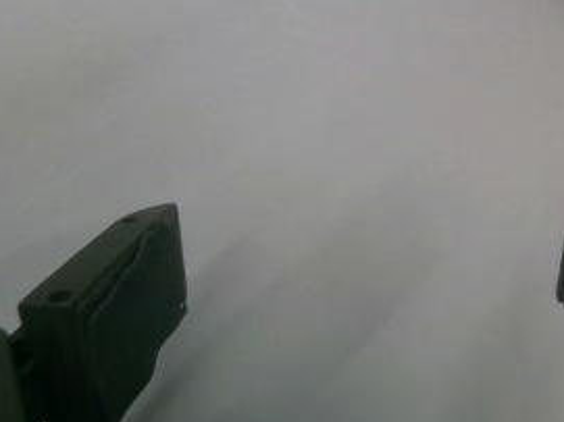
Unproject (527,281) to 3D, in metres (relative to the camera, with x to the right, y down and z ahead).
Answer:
(0.078, 0.023, 0.137)

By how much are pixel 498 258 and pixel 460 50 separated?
8.7 cm

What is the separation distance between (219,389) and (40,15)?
0.131 metres

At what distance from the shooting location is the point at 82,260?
0.242 ft

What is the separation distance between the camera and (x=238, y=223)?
0.133 meters

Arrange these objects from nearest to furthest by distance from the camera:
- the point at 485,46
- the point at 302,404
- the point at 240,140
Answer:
1. the point at 302,404
2. the point at 240,140
3. the point at 485,46

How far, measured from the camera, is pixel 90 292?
0.067 metres

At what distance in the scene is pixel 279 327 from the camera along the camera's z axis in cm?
12.3

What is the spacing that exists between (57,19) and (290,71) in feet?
0.255

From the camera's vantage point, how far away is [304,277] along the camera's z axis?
129mm

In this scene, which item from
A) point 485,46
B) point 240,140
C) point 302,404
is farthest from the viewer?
point 485,46

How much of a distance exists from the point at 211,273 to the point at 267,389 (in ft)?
0.111

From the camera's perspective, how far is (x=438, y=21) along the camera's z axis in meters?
0.178

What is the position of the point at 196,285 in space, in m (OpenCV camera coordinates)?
(-0.023, 0.020, 0.125)

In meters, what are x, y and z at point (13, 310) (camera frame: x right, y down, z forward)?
(-0.065, 0.024, 0.117)

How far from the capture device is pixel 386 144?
0.151 metres

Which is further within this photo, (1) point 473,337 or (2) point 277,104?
(2) point 277,104

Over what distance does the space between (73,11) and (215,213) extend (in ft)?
0.284

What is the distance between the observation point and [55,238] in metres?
0.125

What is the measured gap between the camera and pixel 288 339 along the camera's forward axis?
122 mm

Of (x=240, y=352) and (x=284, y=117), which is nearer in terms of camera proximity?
(x=240, y=352)

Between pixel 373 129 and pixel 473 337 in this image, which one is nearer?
pixel 473 337

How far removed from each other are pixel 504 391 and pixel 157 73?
143 millimetres
